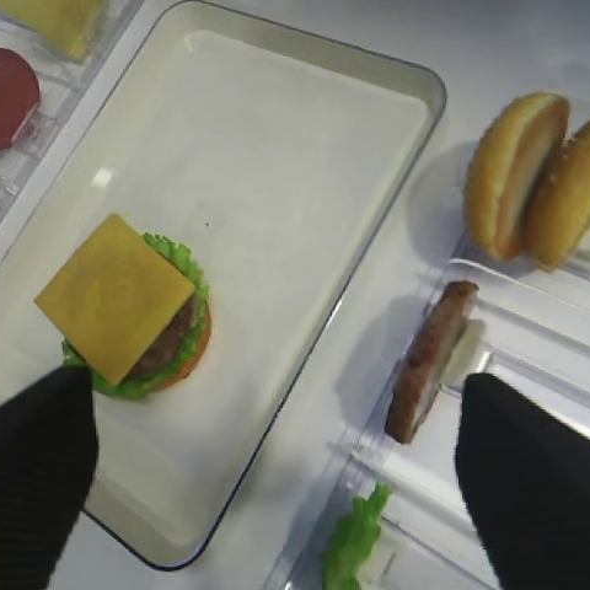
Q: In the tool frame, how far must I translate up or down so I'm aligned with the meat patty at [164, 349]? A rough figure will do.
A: 0.12 m down
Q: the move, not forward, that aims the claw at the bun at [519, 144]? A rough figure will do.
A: 0.12 m right; 0.02 m up
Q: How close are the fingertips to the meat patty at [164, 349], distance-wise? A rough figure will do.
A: 0.28 m
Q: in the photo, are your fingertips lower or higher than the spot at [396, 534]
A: higher
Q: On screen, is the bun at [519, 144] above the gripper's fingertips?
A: yes
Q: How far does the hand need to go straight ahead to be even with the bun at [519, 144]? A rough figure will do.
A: 0.20 m
